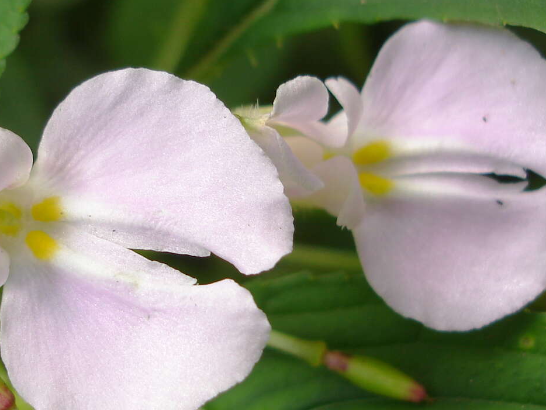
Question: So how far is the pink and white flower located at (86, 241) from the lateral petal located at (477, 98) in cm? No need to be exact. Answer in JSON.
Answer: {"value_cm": 3}

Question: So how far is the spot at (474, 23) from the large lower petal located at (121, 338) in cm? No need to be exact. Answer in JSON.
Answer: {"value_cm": 4}

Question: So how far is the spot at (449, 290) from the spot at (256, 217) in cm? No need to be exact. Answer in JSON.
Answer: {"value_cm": 2}

